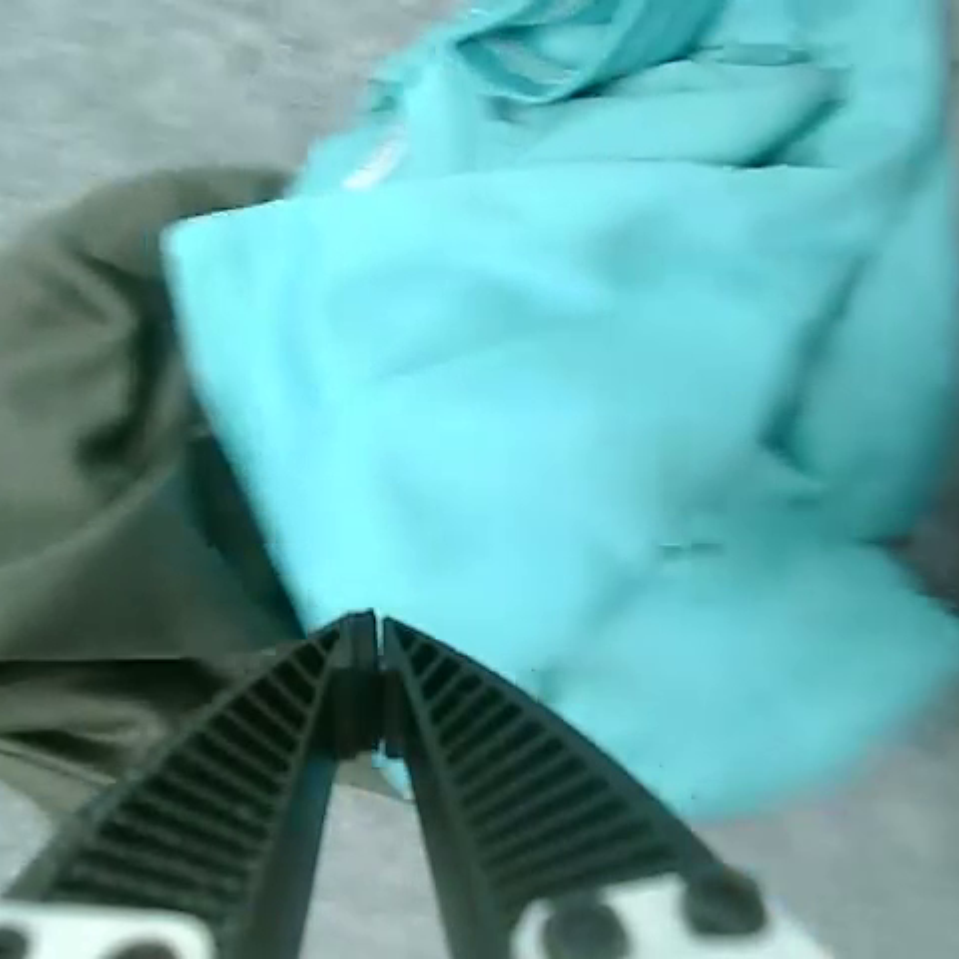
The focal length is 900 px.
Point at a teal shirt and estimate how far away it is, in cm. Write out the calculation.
Pixel: (580, 368)
Endpoints: (214, 426), (957, 392)
Size in the image = √((957 - 214)² + (426 - 392)²) = 744 px
Real size ≈ 17.7 cm
Depth = focal length × real size / size in the image = 900 × 17.7 / 744 = 21.4 cm
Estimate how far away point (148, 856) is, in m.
0.084
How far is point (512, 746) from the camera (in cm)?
9.9
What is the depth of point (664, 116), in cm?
20.5
